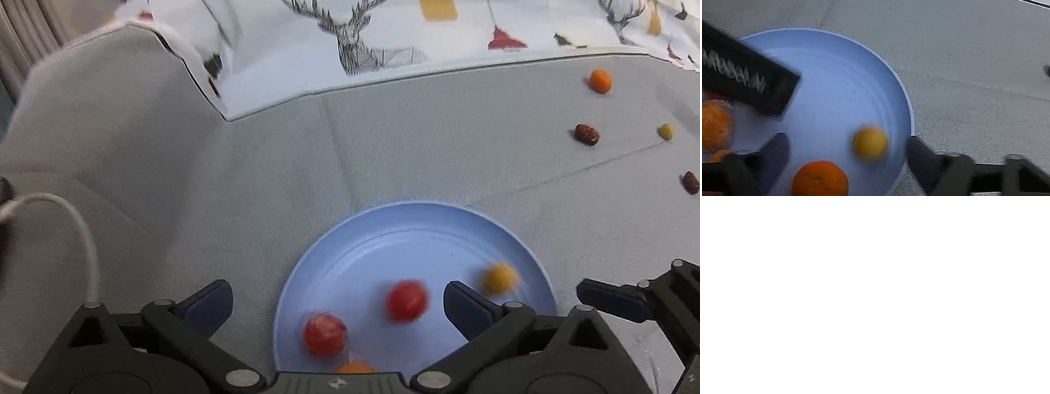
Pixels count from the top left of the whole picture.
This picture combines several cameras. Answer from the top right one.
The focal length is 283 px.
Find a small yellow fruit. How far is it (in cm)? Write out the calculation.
Position in the image: (870, 142)
Edge pixels: (852, 143), (887, 143)
Apparent size = 887 - 852 = 35 px
Actual size ≈ 2.6 cm
Distance = focal length × actual size / apparent size = 283 × 2.6 / 35 = 21.0 cm
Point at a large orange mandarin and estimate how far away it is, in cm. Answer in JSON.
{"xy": [819, 187], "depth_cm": 16.8}
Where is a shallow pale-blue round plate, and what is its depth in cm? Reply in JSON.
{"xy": [835, 62], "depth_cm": 26.5}
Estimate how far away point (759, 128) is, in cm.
22.2
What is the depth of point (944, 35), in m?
0.321
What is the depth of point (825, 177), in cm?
17.2
